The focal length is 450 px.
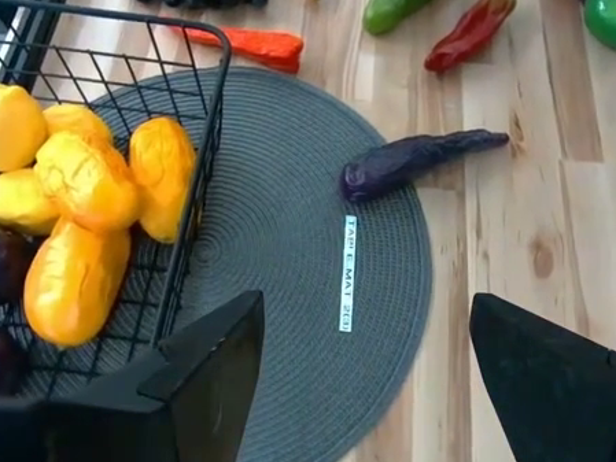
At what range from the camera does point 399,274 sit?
359 mm

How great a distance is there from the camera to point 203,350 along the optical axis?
2.89 inches

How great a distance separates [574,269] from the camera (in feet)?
1.17

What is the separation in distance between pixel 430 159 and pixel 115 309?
0.28 meters

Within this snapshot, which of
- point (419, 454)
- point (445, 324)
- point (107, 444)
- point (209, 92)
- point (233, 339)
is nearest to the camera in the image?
point (107, 444)

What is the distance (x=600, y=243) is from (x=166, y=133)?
0.37 meters

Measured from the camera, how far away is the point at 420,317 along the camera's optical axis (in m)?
0.35

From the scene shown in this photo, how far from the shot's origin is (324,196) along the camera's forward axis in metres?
0.39

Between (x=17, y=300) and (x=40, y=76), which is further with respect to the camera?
(x=40, y=76)

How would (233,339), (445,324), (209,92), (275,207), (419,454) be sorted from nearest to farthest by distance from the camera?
1. (233,339)
2. (419,454)
3. (445,324)
4. (275,207)
5. (209,92)

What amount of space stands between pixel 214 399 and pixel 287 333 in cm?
27.6

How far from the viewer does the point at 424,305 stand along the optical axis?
35.0 cm

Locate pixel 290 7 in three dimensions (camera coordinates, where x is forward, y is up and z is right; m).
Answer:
(0.462, 0.231, -0.018)

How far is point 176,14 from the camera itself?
0.46 meters

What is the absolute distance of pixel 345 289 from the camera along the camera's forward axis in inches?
14.00

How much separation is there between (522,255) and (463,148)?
0.341 feet

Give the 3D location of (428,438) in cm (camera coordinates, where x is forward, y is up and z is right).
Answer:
(31.6, -15.1, 8.8)

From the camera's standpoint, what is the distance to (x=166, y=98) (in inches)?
16.54

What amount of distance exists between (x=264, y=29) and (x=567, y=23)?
1.045ft

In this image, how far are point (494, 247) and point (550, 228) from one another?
55mm

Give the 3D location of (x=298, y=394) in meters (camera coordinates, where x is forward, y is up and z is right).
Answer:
(0.328, -0.121, -0.007)

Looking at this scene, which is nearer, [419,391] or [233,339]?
[233,339]

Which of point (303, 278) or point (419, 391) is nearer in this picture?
point (419, 391)
